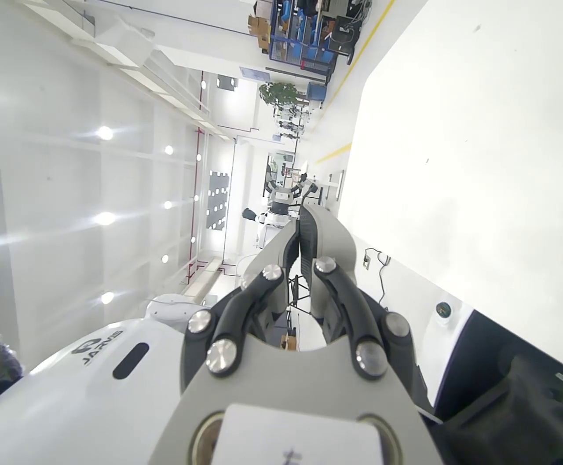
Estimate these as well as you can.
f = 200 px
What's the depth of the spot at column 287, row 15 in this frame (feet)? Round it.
12 ft.
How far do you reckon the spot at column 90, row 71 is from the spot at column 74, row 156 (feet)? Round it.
5 ft.
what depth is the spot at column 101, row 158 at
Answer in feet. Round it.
13 ft.
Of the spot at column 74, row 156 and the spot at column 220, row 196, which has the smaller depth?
The spot at column 74, row 156.
